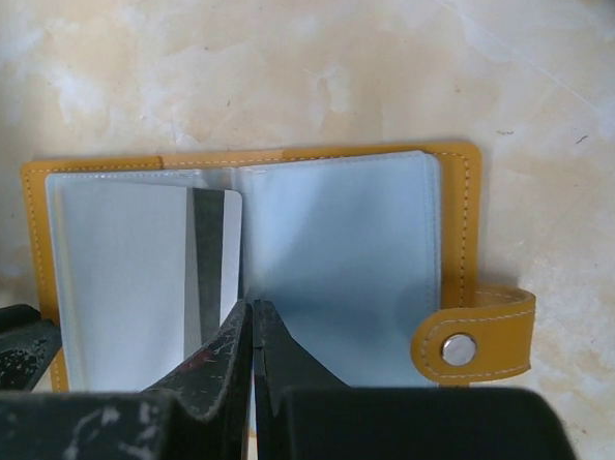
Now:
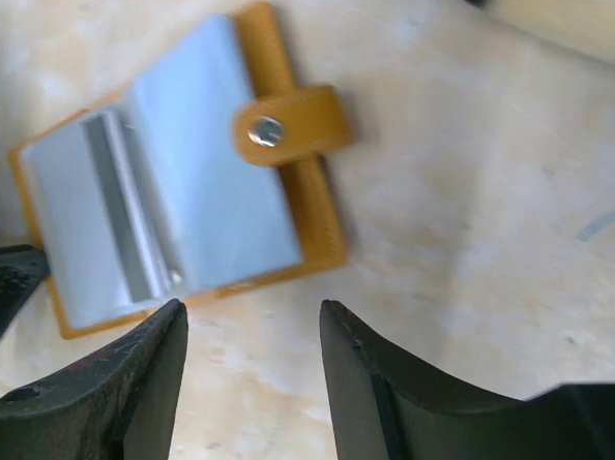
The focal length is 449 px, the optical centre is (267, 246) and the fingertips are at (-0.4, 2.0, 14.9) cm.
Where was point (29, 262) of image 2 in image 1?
[37, 340]
